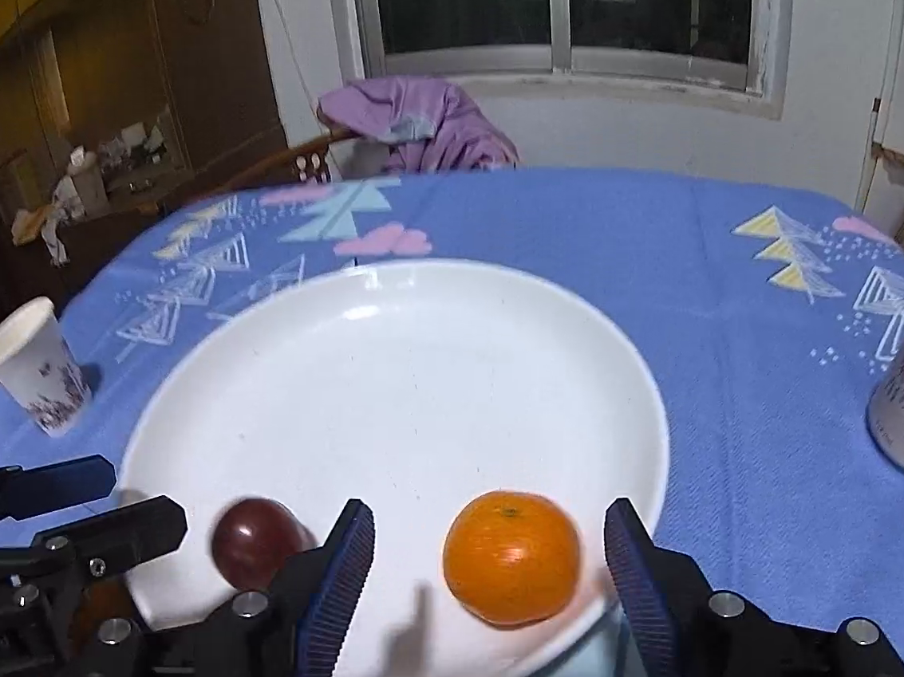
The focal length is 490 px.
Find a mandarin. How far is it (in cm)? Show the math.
Pixel: (512, 551)
Opposite edges: (443, 559), (580, 559)
Size in the image = 580 − 443 = 137 px
Physical size ≈ 4.4 cm
Distance from the camera = focal length × physical size ÷ size in the image = 490 × 4.4 ÷ 137 = 15.7 cm
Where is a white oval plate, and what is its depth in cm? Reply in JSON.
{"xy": [415, 389], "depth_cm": 26.0}
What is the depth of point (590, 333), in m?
0.247
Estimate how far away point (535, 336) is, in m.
0.268
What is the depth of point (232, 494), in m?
0.215
